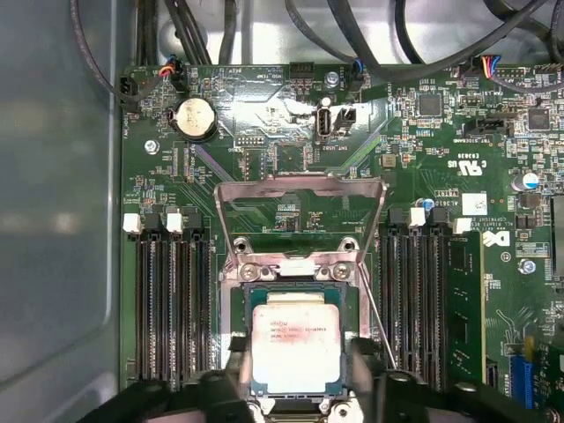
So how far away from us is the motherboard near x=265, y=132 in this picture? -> roughly 18.4 cm
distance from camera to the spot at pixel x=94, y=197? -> roughly 16.3 cm
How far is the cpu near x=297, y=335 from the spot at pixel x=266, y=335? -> roughly 1.5 cm
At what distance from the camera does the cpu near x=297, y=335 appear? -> roughly 17.2 cm
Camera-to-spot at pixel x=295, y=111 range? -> roughly 18.5 cm
